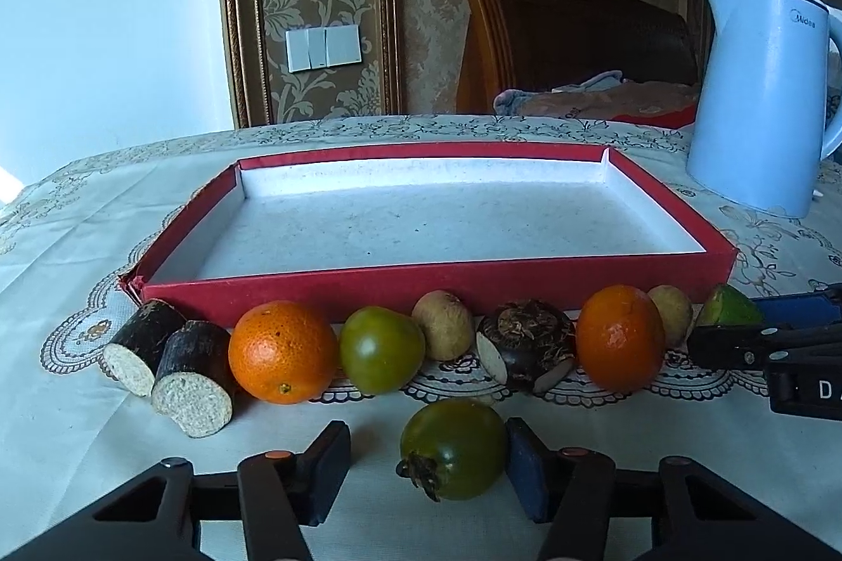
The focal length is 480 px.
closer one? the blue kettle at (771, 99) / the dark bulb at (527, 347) The dark bulb
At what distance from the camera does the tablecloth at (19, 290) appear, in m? 0.266 metres
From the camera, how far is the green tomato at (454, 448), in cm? 12.8 centimetres
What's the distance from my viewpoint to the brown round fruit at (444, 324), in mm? 193 millimetres
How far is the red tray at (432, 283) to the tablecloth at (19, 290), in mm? 321 millimetres
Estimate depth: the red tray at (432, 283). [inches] 8.2 inches
